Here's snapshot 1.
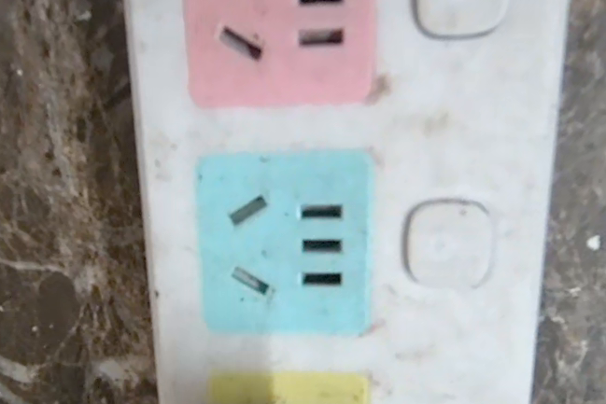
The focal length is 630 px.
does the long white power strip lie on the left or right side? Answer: Right.
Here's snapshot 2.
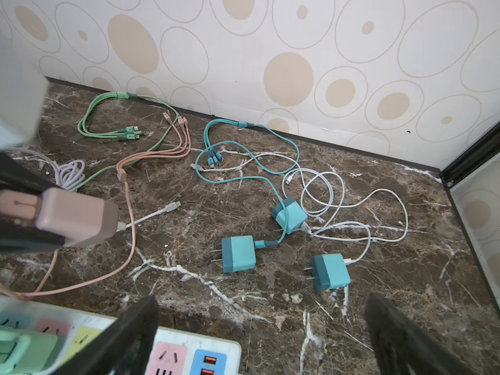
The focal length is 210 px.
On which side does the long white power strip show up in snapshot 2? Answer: Left.
